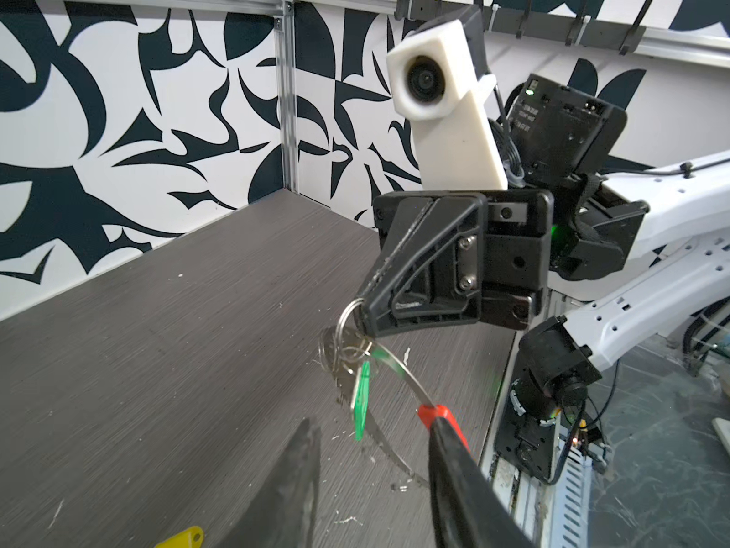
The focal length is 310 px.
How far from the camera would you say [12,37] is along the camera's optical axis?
0.417 m

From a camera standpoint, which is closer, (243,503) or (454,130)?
(454,130)

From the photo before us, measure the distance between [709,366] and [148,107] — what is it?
113.6cm

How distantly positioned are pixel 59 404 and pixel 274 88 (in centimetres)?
73.9

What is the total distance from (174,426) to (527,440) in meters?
0.472

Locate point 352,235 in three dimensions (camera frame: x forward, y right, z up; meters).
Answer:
(0.781, -0.029, 0.094)

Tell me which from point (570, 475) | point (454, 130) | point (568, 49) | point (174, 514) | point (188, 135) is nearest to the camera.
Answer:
point (454, 130)

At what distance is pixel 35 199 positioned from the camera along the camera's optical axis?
50.4 centimetres

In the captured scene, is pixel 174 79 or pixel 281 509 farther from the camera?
pixel 174 79

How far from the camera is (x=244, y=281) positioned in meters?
0.620

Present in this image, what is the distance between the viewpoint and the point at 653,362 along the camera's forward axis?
1.832ft

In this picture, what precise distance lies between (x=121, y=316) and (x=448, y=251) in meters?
0.594

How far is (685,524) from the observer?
0.377m

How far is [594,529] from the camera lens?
367 millimetres

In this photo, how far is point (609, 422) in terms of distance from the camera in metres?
0.466

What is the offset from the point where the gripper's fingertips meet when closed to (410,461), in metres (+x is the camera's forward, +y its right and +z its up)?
(0.310, 0.059, -0.181)

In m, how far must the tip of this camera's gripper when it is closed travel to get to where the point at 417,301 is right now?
0.087

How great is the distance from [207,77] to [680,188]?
0.790 metres

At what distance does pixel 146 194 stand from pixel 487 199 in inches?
28.12

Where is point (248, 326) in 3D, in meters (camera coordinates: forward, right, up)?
(0.538, -0.201, -0.084)

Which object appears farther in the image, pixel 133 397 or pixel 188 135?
pixel 188 135

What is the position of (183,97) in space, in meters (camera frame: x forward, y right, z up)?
(0.625, -0.373, 0.339)

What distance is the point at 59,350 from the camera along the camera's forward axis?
0.475 m

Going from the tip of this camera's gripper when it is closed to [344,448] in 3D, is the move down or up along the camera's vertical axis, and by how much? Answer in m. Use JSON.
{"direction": "down", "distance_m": 0.166}

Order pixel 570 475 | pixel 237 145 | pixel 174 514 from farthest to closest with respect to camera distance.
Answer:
pixel 237 145, pixel 570 475, pixel 174 514

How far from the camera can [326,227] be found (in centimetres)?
79.7

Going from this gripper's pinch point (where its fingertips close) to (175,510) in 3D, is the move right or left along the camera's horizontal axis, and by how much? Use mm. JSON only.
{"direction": "left", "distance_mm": 209}
